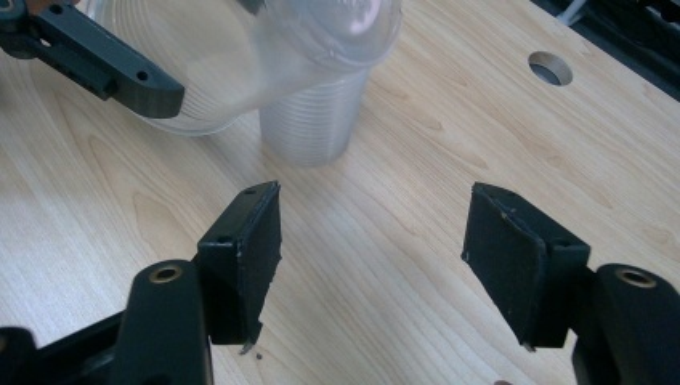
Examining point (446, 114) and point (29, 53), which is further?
point (446, 114)

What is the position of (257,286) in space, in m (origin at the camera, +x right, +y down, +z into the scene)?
(-0.018, 0.021, 0.078)

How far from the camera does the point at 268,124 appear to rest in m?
0.239

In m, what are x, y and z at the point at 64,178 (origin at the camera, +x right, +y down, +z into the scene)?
(-0.183, -0.009, 0.231)

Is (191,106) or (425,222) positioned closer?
(191,106)

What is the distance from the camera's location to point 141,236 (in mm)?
222

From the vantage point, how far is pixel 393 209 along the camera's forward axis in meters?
0.260

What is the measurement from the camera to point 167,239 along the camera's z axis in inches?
8.81

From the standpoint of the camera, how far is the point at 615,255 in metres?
0.272

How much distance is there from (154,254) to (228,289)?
0.177 metres

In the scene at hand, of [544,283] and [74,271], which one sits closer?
[544,283]

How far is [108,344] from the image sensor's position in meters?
0.063

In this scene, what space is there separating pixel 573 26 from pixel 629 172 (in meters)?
1.535

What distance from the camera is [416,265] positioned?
24.2cm

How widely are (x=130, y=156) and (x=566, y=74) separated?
1.397 feet

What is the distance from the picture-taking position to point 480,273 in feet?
0.308
